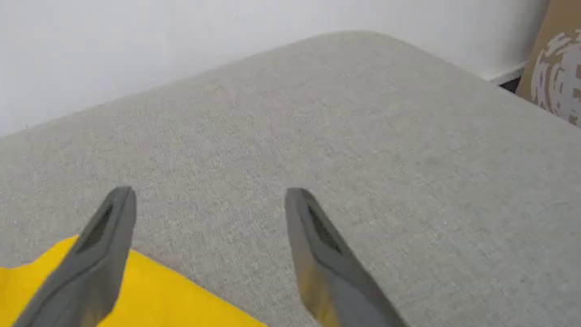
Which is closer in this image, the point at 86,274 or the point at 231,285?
the point at 86,274

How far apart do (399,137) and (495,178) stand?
0.233 ft

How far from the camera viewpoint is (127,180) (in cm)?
30.0

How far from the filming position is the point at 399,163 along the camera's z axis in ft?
0.994

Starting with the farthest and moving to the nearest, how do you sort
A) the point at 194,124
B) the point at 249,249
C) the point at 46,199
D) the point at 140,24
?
the point at 140,24 > the point at 194,124 > the point at 46,199 > the point at 249,249

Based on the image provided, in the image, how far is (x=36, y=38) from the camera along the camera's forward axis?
419mm

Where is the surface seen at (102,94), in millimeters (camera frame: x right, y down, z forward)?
(-253, -92, 501)

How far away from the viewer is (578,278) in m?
0.230

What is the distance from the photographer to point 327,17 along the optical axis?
61.1 centimetres

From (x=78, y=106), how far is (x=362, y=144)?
383 mm

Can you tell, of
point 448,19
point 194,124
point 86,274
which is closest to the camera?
point 86,274

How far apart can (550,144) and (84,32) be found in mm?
471

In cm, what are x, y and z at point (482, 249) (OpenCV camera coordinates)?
(10.3, 4.7, 24.1)

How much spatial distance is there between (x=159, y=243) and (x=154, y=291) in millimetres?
37

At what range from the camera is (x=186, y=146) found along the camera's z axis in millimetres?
334

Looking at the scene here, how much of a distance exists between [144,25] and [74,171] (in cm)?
24.4

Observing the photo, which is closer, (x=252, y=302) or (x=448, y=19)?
(x=252, y=302)

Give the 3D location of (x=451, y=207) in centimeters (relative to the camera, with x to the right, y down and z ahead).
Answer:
(9.6, 2.6, 26.6)

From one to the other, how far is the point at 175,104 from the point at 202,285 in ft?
0.741

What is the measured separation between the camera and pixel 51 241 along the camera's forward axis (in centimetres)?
25.2

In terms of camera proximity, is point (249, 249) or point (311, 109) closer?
point (249, 249)

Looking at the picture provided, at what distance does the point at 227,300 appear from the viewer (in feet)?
0.720

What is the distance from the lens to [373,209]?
0.880 feet
